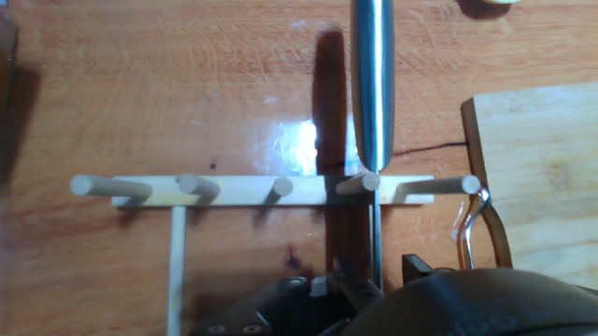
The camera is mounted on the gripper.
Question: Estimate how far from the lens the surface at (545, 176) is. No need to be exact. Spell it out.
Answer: Two hundred ninety-seven millimetres.

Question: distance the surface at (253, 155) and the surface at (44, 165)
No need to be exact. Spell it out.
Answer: One hundred forty millimetres.

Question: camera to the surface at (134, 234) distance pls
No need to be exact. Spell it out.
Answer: Two hundred eighty-six millimetres.

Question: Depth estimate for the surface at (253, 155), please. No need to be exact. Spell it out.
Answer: Two hundred ninety-eight millimetres.

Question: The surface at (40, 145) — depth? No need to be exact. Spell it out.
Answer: Two hundred eighty-seven millimetres.

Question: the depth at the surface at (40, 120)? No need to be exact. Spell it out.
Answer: Two hundred eighty-nine millimetres.

